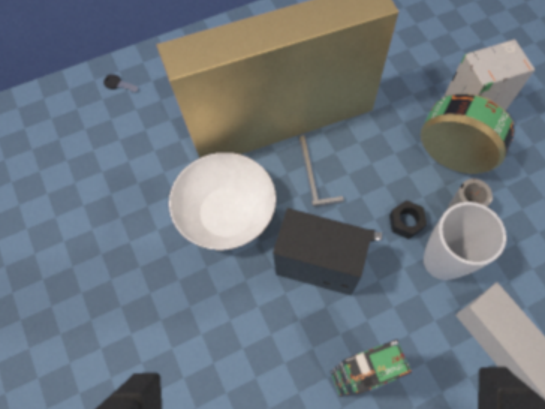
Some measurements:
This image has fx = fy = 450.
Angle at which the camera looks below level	66 deg
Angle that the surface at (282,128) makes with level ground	90 deg
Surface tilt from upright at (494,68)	90 deg
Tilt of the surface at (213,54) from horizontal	0 deg
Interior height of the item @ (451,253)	78 millimetres
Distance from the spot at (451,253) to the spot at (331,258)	98 millimetres
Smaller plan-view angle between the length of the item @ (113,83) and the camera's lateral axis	23 deg
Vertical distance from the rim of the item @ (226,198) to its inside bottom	30 millimetres
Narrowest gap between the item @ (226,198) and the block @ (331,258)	17 millimetres
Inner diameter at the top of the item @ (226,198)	98 millimetres
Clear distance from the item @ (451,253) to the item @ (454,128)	70 millimetres
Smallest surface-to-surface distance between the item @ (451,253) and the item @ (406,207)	14 millimetres
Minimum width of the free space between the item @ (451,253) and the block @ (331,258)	54 millimetres
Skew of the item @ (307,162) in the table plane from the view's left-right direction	81 deg
